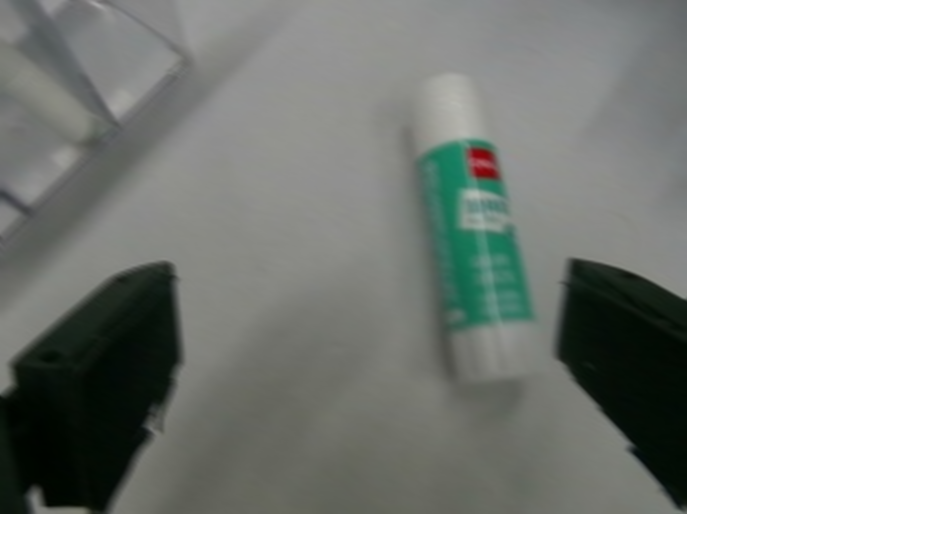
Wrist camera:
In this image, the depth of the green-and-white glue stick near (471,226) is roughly 0.137 m.
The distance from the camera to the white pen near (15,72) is 0.118 m.
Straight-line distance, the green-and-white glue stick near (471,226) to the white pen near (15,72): 0.131 m.
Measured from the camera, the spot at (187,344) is 0.143 m away.
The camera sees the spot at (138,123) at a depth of 0.166 m.
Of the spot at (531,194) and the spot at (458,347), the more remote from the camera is the spot at (531,194).
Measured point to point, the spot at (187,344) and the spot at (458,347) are 0.082 m apart.
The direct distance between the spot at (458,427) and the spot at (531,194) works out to 0.086 m.
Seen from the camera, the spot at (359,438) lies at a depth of 0.138 m.
